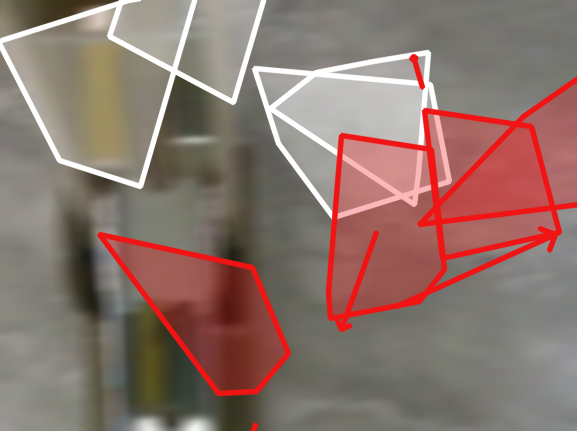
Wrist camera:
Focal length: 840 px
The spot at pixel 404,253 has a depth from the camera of 14.1 cm.
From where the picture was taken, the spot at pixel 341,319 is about 14.2 cm away.
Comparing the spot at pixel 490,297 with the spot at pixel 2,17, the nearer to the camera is the spot at pixel 2,17.
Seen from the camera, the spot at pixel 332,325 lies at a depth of 14.2 cm.
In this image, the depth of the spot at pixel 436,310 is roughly 14.2 cm.
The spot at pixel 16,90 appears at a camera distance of 13.6 cm.
